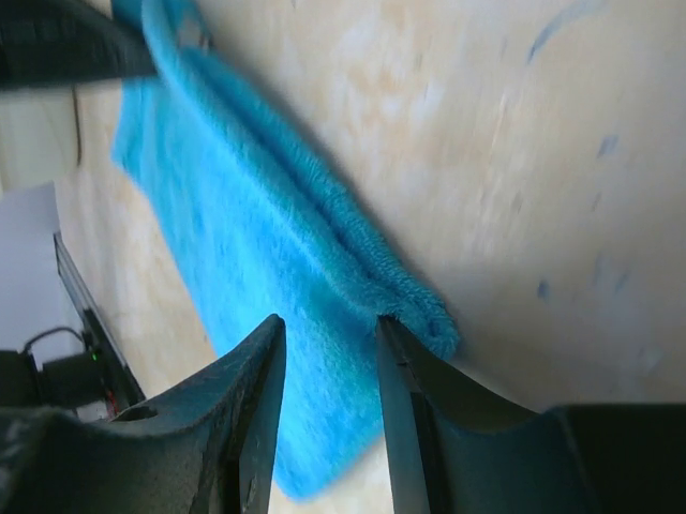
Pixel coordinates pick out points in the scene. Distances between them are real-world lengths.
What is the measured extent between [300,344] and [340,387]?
0.078 feet

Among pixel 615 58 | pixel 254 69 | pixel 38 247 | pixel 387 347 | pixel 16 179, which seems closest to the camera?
pixel 615 58

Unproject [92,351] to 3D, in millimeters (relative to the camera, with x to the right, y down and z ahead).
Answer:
(-293, 111, 541)

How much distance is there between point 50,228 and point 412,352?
0.80 meters

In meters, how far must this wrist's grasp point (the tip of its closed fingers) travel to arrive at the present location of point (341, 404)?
0.04

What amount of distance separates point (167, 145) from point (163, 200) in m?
0.04

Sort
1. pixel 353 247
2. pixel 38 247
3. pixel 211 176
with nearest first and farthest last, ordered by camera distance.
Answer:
1. pixel 353 247
2. pixel 211 176
3. pixel 38 247

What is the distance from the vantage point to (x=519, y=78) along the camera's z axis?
0.11 metres

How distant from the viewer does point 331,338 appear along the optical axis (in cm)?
16.6

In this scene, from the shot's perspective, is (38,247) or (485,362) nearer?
(485,362)

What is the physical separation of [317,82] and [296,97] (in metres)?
0.01

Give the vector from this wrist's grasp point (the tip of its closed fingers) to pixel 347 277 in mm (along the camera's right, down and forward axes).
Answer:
(4, -15, 5)

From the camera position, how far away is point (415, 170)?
0.14 m

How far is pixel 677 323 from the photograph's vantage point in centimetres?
9.0

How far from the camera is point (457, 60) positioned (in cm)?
11.9

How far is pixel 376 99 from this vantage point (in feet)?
0.47

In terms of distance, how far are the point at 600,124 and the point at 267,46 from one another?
0.441ft

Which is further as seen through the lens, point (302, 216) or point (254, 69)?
point (254, 69)

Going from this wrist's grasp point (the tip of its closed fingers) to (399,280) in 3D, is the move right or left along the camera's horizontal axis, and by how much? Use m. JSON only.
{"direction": "right", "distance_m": 0.020}

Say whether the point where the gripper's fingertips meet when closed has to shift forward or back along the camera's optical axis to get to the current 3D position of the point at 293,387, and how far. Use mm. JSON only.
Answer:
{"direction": "forward", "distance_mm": 41}

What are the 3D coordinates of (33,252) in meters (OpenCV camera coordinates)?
(-0.496, -0.008, 0.740)

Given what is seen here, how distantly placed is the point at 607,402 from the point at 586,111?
0.07 metres

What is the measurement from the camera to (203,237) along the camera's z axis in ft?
0.78

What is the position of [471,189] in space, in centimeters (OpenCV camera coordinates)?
(3.4, -1.8, 12.2)

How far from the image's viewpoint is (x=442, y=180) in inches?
5.08

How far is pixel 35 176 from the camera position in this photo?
487 mm

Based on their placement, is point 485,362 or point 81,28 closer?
point 485,362
